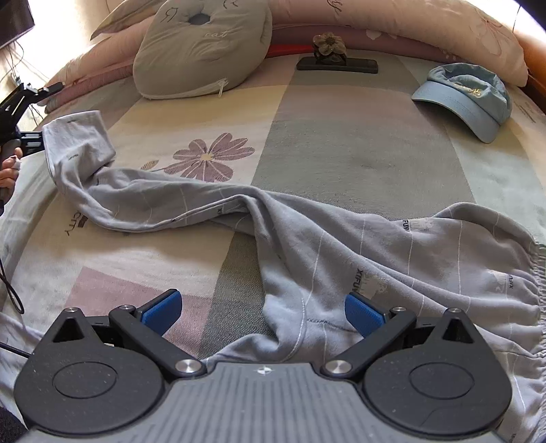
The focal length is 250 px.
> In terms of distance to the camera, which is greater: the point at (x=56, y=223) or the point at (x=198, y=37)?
The point at (x=198, y=37).
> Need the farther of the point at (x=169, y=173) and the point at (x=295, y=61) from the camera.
The point at (x=295, y=61).
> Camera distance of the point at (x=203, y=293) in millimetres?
194 millimeters.
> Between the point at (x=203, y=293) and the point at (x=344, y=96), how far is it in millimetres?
339 millimeters.
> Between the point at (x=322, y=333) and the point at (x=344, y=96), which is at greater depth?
The point at (x=344, y=96).
